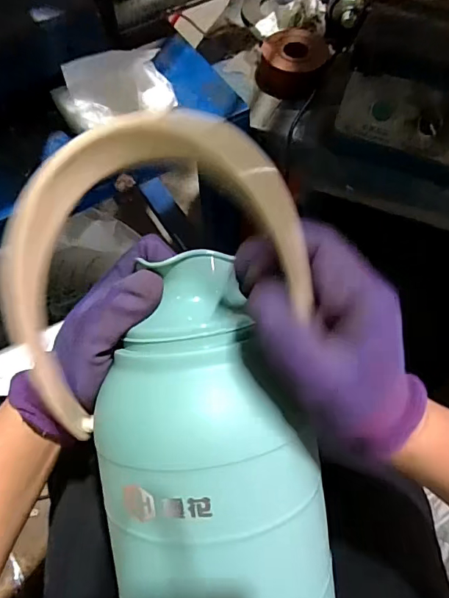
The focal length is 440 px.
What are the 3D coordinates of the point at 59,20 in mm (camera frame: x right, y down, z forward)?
(-176, -297, 464)

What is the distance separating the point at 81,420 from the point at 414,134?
1.713ft

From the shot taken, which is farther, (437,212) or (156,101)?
(437,212)

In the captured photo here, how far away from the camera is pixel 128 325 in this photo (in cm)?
26.8

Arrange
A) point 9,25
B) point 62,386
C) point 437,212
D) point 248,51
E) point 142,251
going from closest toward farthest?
1. point 62,386
2. point 142,251
3. point 9,25
4. point 437,212
5. point 248,51

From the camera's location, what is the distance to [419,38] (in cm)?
49.8

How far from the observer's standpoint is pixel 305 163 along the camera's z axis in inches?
25.57

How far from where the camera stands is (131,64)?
0.50 m

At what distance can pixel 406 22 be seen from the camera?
493 mm

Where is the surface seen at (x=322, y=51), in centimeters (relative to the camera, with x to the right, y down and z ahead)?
(14.5, -36.6, 64.9)

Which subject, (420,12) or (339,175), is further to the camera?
(339,175)

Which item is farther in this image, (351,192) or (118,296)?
(351,192)

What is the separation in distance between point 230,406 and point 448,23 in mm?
496

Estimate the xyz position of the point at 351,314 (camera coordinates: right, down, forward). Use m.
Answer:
(0.064, 0.008, 0.223)

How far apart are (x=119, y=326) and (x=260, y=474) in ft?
0.39

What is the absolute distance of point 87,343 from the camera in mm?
271

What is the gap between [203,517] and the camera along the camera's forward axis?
240mm

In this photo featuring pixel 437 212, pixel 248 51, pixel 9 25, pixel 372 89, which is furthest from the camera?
pixel 248 51

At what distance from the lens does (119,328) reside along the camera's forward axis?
0.880 feet

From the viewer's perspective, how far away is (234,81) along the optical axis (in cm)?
67.6

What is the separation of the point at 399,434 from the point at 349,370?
0.167 feet

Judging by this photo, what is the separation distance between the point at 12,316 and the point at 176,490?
12.8 cm

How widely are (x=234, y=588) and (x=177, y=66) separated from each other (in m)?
0.58
